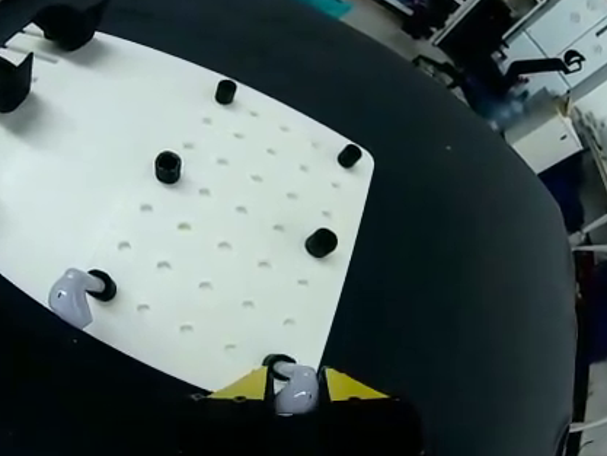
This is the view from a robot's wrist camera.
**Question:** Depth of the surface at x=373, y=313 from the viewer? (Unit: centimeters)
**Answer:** 15.8 cm

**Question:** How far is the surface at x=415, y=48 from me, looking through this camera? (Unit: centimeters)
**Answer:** 215.0 cm

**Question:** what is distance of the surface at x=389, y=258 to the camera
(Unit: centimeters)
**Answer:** 17.7 cm

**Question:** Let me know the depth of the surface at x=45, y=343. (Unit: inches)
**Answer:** 3.6 in

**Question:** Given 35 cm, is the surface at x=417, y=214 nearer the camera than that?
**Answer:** yep

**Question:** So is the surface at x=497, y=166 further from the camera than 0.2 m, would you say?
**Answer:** yep

